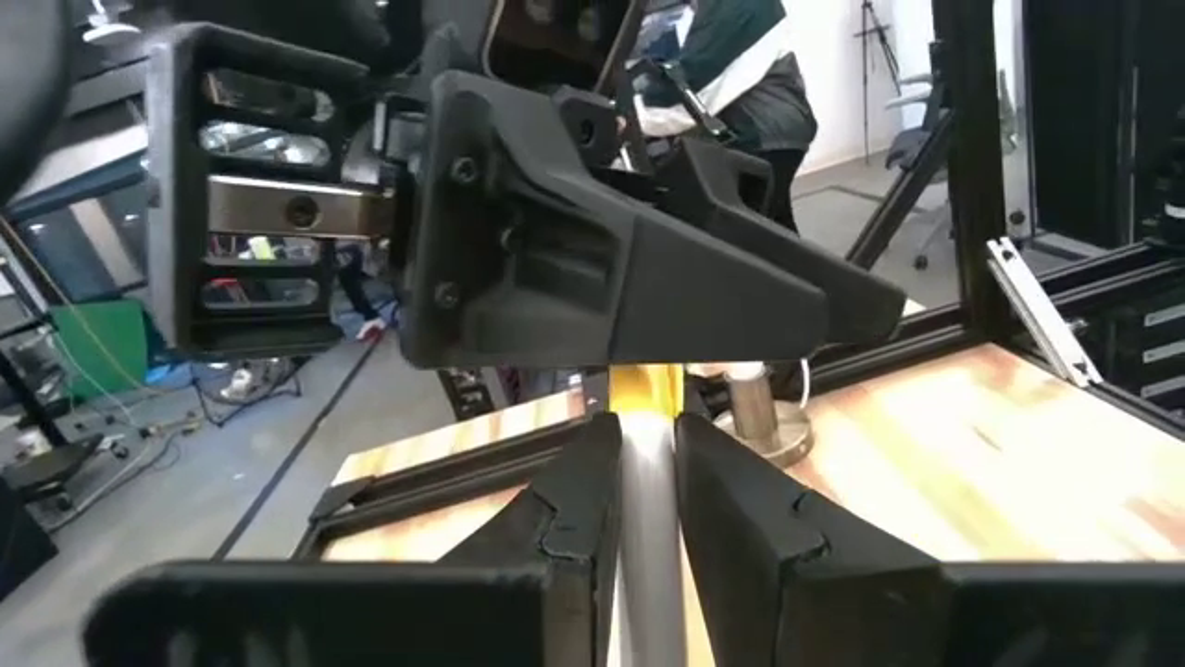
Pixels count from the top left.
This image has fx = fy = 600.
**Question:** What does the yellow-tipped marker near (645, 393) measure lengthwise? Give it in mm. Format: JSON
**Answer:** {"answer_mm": 13}

